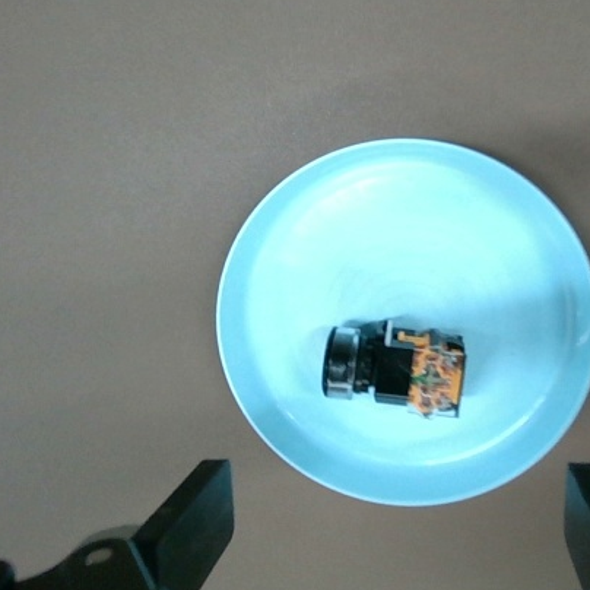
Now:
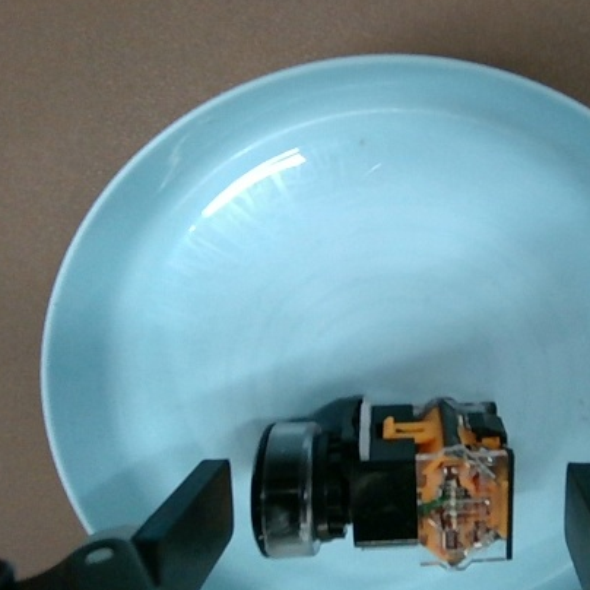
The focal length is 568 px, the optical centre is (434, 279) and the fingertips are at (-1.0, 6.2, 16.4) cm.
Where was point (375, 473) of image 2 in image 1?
[391, 354]
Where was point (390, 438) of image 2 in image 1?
[401, 340]
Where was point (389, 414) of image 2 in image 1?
[402, 330]
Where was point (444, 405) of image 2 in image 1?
[433, 332]
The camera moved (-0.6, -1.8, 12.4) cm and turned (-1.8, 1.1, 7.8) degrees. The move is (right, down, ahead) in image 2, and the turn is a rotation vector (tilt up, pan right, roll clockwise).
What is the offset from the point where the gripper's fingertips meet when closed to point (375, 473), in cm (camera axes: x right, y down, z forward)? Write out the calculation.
Same point in image 1: (391, 354)
Lens distortion: small
Corrected for the turn = (391, 354) rotated by (1.8, -1.1, -7.8) degrees = (390, 342)
Parallax in y = 342 − 473 = -131 px
Pixels from centre = 342 − 279 = 63 px
Depth = (focal length × move down − pixels from centre × move ahead) ÷ parallax = (568 × (-1.8) − 63 × 12.4) ÷ (-131) = (-1022.4 − 781.2) ÷ (-131) = -1803.6 ÷ (-131) = 13.8 cm
Right of the camera = (x − centre x) × depth ÷ focal length = (375 − 434) × 13.8 ÷ 568 = -1.4 cm
Down from the camera = (y − centre y) × depth ÷ focal length = (473 − 279) × 13.8 ÷ 568 = 4.7 cm
Offset = (right, down, depth) − fingertips = (-1.4, 4.7, 13.8) − (-1.0, 6.2, 16.4) = (-0.4, -1.5, -2.6) cm
Between the fingers? maybe
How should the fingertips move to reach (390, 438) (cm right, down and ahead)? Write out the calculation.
Same point in image 1: (401, 340)
Lens distortion: small
Corrected for the turn = (401, 340) rotated by (1.8, -1.1, -7.8) degrees = (398, 327)
Parallax in y = 327 − 438 = -111 px
Pixels from centre = 327 − 279 = 48 px
Depth = (focal length × move down − pixels from centre × move ahead) ÷ parallax = (568 × (-1.8) − 48 × 12.4) ÷ (-111) = (-1022.4 − 595.2) ÷ (-111) = -1617.6 ÷ (-111) = 14.6 cm
Right of the camera = (x − centre x) × depth ÷ focal length = (390 − 434) × 14.6 ÷ 568 = -1.1 cm
Down from the camera = (y − centre y) × depth ÷ focal length = (438 − 279) × 14.6 ÷ 568 = 4.1 cm
Offset = (right, down, depth) − fingertips = (-1.1, 4.1, 14.6) − (-1.0, 6.2, 16.4) = (-0.1, -2.1, -1.8) cm
Between the fingers? no
